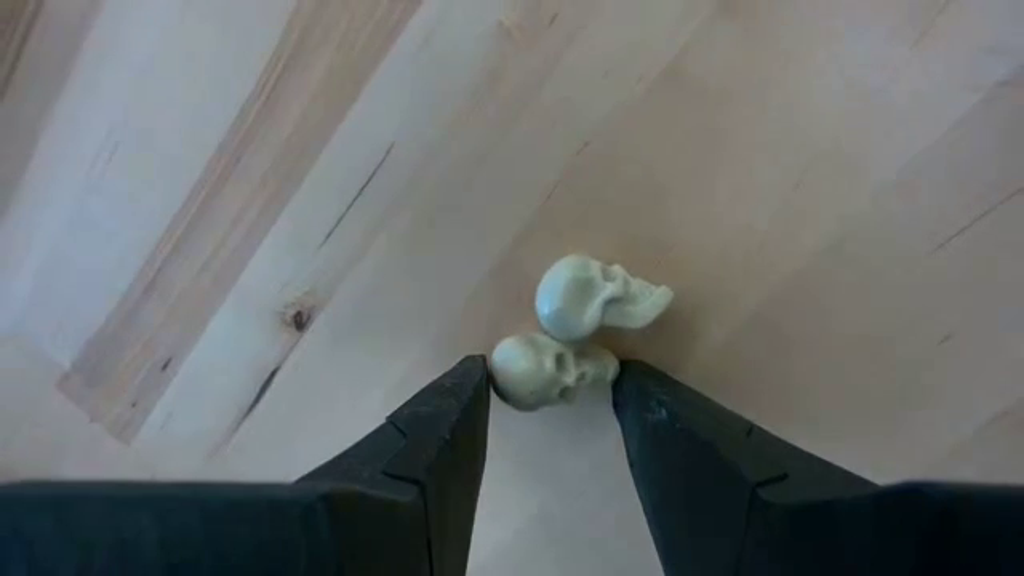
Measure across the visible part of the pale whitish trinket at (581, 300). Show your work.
Real size ≈ 2.2 cm
Edge pixels: (537, 288), (653, 320)
Size in the image = √((653 - 537)² + (320 - 288)²) = 120 px
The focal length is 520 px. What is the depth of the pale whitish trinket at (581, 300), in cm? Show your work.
Depth = focal length × real size / size in the image = 520 × 2.2 / 120 = 9.5 cm
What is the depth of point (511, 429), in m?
0.112
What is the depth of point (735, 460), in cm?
6.4
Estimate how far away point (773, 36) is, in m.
0.086
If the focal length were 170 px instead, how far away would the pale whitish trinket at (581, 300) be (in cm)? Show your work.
Depth = focal length × real size / size in the image = 170 × 2.2 / 120 = 3.1 cm
